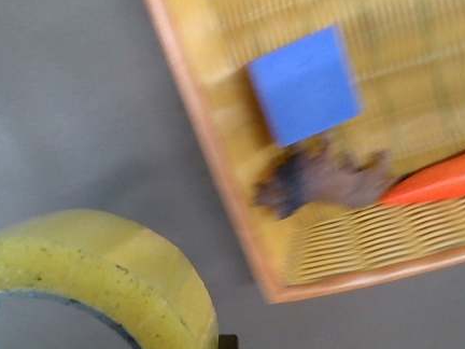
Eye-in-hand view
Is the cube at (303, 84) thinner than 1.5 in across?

No

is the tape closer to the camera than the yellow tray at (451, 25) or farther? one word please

closer

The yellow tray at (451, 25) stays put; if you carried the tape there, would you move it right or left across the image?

right

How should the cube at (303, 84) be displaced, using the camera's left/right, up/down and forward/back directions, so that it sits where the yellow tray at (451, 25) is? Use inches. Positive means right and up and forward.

[+4.8, +2.2, +1.5]

